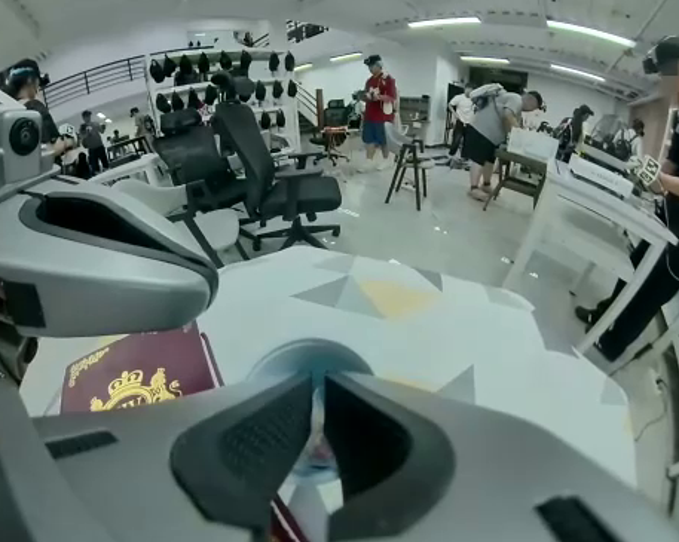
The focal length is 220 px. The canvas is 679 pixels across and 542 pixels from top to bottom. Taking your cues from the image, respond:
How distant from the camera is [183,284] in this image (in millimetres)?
64

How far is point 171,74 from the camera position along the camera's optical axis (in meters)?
1.611

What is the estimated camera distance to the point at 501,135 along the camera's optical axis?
2.007 meters

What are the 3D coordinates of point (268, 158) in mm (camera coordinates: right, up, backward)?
(-457, 740, -1313)

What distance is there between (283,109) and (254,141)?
236.6cm

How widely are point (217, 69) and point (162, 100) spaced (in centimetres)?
88.2

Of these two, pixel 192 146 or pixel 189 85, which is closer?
pixel 192 146

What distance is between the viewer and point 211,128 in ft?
5.033

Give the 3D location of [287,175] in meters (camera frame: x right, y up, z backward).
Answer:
(-0.252, 0.472, -1.031)

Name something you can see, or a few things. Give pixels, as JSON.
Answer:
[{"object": "cup", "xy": [281, 366]}]

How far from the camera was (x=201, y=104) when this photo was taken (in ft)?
6.577

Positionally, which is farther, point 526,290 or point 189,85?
point 189,85

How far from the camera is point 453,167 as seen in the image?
3628mm

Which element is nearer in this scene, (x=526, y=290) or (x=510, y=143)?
(x=526, y=290)

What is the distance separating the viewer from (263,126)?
274.7 centimetres

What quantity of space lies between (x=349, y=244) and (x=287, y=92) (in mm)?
2770

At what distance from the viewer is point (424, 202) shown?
232.8 centimetres

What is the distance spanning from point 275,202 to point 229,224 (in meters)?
0.317
